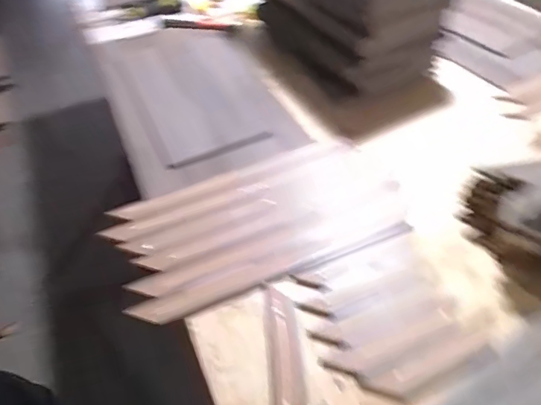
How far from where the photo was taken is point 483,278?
68.4 cm

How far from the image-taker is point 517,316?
2.088 ft

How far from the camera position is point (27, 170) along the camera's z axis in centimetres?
192.2

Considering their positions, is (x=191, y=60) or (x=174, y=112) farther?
(x=174, y=112)

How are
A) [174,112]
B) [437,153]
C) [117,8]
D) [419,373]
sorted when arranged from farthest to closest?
[174,112], [117,8], [437,153], [419,373]

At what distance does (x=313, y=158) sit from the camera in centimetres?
88.9

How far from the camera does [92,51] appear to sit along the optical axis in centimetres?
135.4

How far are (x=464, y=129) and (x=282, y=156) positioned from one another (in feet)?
1.300

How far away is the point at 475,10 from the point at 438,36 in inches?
9.34

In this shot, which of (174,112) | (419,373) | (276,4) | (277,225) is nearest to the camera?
(419,373)

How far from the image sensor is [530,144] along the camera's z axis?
2.954 ft

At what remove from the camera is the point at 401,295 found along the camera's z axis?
660mm

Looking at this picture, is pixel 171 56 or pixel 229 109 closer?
pixel 171 56

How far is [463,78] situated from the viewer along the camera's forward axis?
1.016 m

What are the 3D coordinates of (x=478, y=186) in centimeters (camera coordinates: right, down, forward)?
(35.0, -2.7, 74.2)

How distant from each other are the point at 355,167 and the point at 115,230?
463 mm

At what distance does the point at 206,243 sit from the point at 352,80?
539 mm

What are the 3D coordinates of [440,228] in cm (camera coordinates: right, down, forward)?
(29.1, 4.5, 75.5)

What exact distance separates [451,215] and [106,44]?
3.569 ft

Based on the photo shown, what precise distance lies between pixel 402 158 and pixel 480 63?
1.142ft

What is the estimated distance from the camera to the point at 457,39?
39.68 inches

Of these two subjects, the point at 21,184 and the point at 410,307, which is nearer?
the point at 410,307

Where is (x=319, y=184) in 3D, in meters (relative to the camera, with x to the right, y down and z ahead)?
(0.092, -0.034, 0.829)
